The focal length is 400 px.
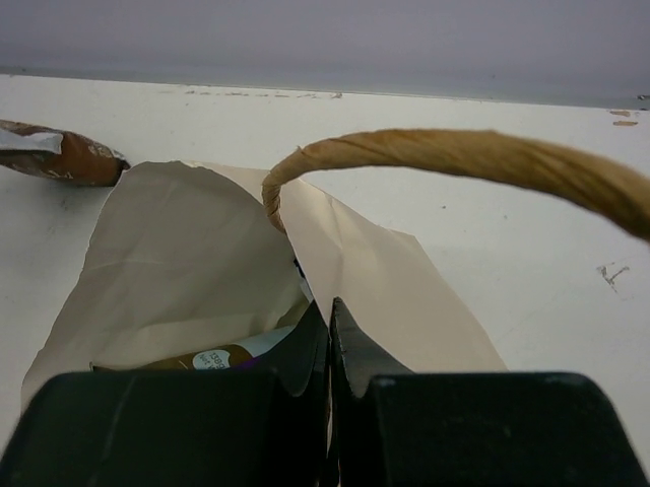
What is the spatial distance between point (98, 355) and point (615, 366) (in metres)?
0.474

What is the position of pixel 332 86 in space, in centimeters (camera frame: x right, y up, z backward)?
(-0.1, 25.1, -61.2)

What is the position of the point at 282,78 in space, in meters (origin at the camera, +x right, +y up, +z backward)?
(-0.079, 0.269, -0.625)

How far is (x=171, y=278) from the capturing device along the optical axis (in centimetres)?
23.5

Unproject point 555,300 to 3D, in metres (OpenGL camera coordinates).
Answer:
(0.250, -0.058, -0.447)

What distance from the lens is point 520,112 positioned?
1.852 feet

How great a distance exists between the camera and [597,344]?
0.423 m

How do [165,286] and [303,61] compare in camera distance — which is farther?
[303,61]

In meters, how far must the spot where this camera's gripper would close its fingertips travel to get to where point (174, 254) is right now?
0.115

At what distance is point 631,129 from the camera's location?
0.539 metres

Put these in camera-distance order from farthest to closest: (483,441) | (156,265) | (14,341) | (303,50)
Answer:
1. (303,50)
2. (14,341)
3. (156,265)
4. (483,441)

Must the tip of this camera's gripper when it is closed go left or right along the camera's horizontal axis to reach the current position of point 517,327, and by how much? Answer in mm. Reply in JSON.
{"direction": "right", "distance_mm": 204}

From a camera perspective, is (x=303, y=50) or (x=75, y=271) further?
(x=303, y=50)

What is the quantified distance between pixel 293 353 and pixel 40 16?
780 millimetres

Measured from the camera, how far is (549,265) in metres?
0.464

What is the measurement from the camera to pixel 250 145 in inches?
22.41

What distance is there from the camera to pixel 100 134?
1.965 feet

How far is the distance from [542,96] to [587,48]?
0.255ft

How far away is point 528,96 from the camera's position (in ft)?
1.916

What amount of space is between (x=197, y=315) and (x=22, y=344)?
0.339 m

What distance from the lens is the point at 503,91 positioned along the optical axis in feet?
1.932

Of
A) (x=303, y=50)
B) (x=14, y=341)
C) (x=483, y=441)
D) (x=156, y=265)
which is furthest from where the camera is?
(x=303, y=50)

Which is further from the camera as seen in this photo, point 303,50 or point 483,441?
point 303,50

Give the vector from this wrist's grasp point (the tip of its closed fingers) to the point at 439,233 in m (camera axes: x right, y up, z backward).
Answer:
(0.132, 0.037, -0.341)

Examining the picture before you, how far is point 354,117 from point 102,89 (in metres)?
0.417

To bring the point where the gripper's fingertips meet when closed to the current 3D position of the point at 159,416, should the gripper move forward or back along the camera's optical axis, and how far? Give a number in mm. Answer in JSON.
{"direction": "back", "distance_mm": 118}
